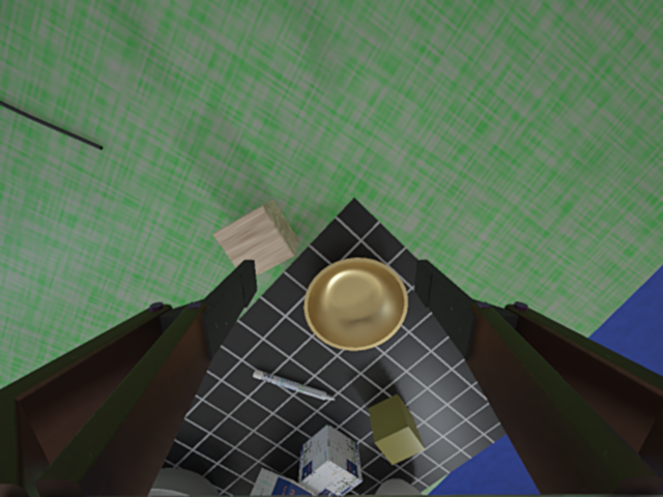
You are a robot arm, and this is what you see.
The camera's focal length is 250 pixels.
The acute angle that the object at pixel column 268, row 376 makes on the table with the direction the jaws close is 24 degrees.
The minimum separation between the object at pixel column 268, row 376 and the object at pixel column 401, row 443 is 4cm.
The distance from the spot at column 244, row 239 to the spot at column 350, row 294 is 11cm.
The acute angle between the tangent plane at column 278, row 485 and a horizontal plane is 90 degrees.
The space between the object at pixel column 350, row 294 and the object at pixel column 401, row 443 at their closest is 9cm.
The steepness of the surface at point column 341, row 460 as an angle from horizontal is 89 degrees.
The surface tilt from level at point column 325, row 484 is 0 degrees.
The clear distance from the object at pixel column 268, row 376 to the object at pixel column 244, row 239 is 12cm.
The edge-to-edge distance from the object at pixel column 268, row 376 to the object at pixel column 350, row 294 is 8cm.
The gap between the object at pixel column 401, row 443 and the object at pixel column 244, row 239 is 21cm.
